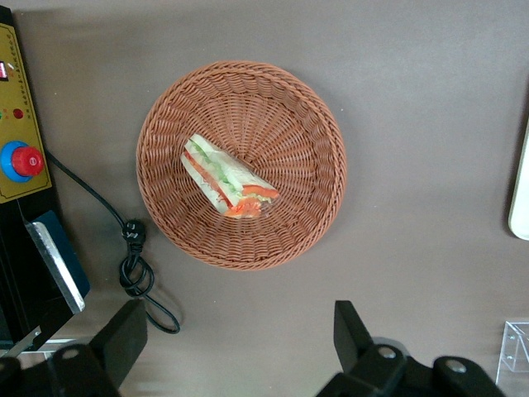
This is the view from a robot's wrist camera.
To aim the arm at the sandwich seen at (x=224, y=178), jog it 39mm to the left and 43mm up.
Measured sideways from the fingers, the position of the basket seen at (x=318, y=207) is 89mm to the right.
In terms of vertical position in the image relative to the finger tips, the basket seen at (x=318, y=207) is further up.
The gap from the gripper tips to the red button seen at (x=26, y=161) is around 428mm.
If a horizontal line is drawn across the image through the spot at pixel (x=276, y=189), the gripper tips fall below it.
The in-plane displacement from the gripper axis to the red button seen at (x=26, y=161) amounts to 313mm to the left and 62mm up.
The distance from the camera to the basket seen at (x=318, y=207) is 463mm.
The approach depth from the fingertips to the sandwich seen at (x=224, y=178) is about 242mm.
